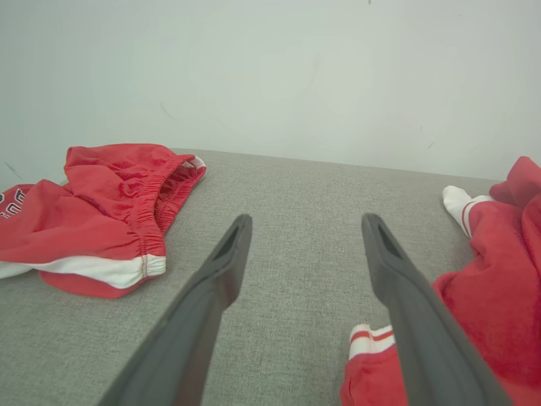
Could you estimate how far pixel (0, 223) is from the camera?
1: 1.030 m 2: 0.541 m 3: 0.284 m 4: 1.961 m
3: 0.284 m
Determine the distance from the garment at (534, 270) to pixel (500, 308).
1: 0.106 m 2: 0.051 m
2: 0.051 m
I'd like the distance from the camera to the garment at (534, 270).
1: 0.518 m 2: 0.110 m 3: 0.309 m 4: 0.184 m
4: 0.184 m
